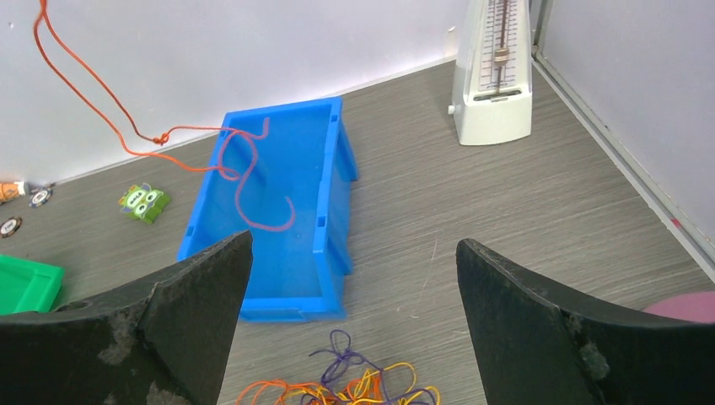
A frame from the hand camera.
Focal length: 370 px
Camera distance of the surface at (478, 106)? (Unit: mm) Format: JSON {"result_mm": 446}
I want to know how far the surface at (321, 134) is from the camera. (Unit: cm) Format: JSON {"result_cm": 46.8}
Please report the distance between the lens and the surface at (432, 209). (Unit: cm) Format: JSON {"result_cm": 45.2}
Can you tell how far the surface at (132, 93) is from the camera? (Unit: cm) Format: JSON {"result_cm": 56.0}
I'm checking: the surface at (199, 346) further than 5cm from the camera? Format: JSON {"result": true}
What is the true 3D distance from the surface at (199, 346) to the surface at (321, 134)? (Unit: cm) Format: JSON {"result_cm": 38.7}
